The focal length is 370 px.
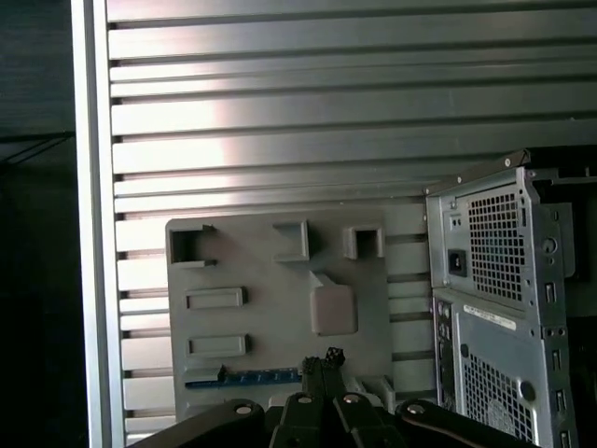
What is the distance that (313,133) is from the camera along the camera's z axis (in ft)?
1.25

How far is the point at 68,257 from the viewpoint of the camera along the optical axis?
1187mm

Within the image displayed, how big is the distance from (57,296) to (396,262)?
3.948 feet

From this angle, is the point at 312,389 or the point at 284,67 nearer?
the point at 312,389

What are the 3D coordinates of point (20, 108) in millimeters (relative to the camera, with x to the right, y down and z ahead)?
(-932, -405, 1230)

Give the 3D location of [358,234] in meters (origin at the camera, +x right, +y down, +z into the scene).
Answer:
(0.058, 0.005, 0.350)

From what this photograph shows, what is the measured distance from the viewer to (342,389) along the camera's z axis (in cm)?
12.9

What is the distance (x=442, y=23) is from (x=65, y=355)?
134.5 centimetres

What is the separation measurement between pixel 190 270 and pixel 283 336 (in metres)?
0.11

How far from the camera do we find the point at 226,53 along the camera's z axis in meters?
0.38

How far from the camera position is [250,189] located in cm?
37.8

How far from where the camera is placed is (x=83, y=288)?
14.63 inches

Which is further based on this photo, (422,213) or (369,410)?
(422,213)

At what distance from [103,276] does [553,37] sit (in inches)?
20.92

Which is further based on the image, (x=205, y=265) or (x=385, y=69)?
(x=385, y=69)

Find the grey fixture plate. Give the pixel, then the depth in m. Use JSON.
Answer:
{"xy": [281, 281], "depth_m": 0.367}

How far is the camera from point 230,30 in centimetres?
38.2

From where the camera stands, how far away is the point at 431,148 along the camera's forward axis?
38.1cm
